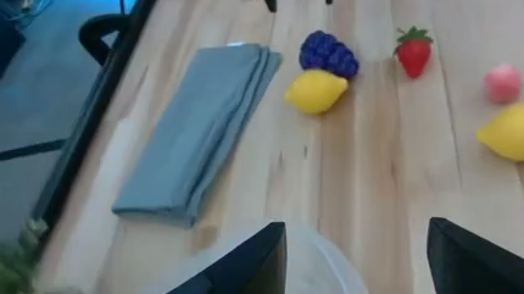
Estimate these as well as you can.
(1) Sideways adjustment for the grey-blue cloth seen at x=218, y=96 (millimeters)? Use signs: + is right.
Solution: -127
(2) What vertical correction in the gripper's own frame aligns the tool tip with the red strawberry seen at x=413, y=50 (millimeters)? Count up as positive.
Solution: 32
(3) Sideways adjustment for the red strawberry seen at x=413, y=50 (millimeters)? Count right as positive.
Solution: 81
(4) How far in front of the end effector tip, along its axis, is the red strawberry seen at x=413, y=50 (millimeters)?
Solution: 300
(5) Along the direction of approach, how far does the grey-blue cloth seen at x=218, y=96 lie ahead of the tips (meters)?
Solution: 0.362
